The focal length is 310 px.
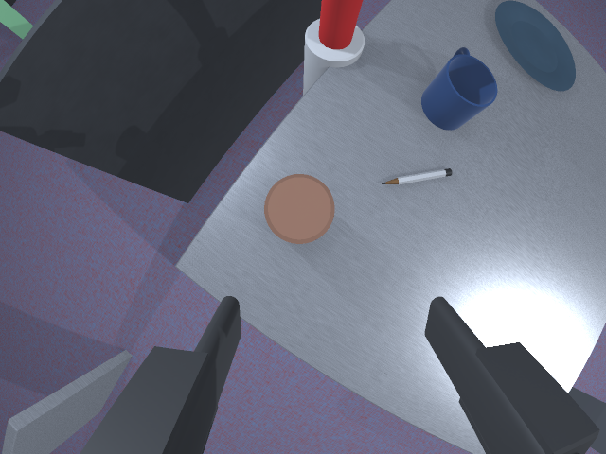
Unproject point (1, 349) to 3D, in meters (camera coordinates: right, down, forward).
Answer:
(-1.830, 0.744, 1.160)

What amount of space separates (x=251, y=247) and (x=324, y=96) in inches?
9.24

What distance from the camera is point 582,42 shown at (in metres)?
1.323

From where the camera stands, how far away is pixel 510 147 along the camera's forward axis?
1.376 ft

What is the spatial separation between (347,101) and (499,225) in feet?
0.967

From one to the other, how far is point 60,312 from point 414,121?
65.75 inches

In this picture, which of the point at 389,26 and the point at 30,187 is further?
the point at 30,187

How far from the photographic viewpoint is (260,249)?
0.405 m

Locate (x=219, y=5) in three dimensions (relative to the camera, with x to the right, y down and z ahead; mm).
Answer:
(-189, -502, 567)

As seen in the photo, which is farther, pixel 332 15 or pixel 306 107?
pixel 306 107

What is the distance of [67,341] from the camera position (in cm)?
117.8

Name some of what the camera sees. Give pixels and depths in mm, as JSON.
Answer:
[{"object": "plate", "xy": [536, 44], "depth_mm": 430}, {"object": "pencil", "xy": [419, 177], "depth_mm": 404}, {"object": "mug", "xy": [469, 85], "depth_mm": 383}, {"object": "can", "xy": [299, 209], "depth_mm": 286}]

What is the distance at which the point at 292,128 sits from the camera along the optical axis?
1.360 feet

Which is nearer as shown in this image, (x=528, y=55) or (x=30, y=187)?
(x=528, y=55)

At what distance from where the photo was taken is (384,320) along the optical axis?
40.3 centimetres

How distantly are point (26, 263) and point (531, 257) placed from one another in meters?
1.994

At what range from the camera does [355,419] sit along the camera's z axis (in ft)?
3.882

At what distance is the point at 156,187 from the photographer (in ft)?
2.961
